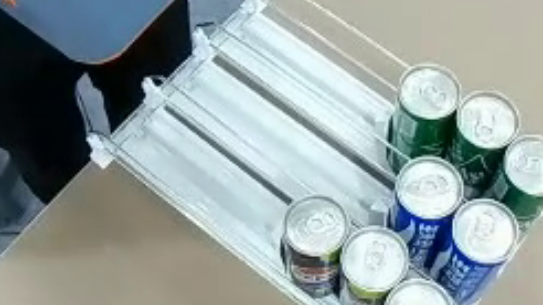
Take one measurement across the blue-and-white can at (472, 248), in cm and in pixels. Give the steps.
Actual size ≈ 4.7 cm
Edge pixels: (450, 232), (500, 269)
Size in pixels = √((500 - 450)² + (269 - 232)²) = 62 px
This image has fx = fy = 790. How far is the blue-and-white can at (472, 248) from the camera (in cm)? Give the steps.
Distance = focal length × actual size / size in pixels = 790 × 4.7 / 62 = 59.9 cm
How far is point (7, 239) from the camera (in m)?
1.662
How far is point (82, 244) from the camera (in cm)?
73.1
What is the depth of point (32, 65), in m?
0.819
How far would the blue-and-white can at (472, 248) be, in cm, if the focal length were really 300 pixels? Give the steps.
Distance = focal length × actual size / size in pixels = 300 × 4.7 / 62 = 22.7 cm
